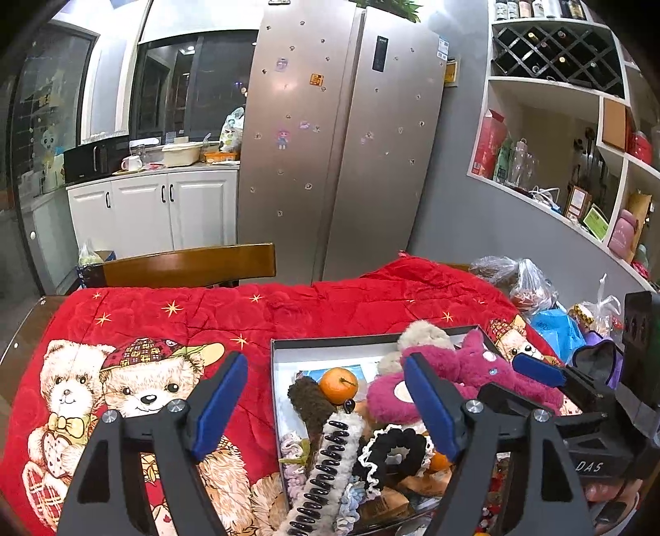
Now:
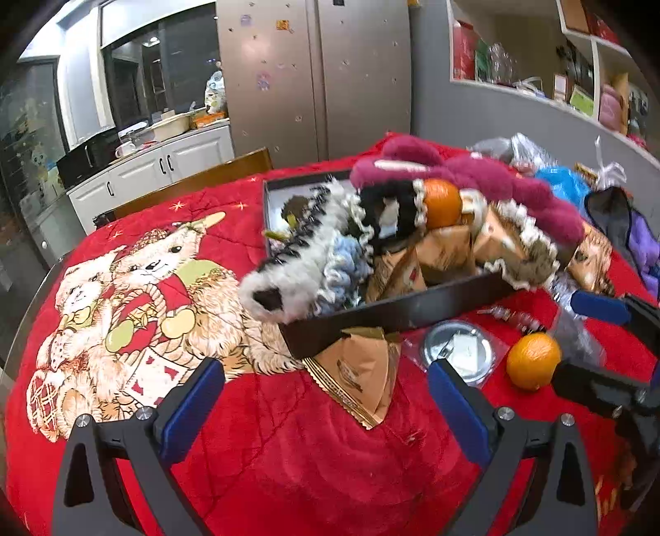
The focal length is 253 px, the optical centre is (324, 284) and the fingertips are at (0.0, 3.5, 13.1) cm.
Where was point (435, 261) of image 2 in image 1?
[420, 490]
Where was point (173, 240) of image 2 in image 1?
[168, 372]
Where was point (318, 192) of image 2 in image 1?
[337, 428]
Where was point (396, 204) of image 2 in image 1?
[404, 448]
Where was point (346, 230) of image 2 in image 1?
[355, 468]
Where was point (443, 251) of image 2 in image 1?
[430, 487]
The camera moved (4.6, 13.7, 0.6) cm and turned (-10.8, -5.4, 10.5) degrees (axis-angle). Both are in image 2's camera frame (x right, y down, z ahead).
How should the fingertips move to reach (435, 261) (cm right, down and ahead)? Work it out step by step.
In image 1: (420, 490)
Lens distortion: too large to triangulate
Estimated depth: about 15.7 cm
Right of the camera: about 7.4 cm
Down from the camera: about -1.5 cm
Offset = (right, down, depth) - fingertips = (7.4, -1.5, 15.7) - (0.0, 3.5, 13.1) = (7.4, -5.0, 2.6) cm
Between the fingers? no
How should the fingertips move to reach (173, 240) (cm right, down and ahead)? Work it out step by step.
In image 1: (168, 372)
Lens distortion: too large to triangulate
Estimated depth: about 27.0 cm
Right of the camera: about -18.8 cm
Down from the camera: about -5.4 cm
Offset = (right, down, depth) - fingertips = (-18.8, -5.4, 27.0) - (0.0, 3.5, 13.1) = (-18.8, -8.9, 13.9) cm
Between the fingers? no
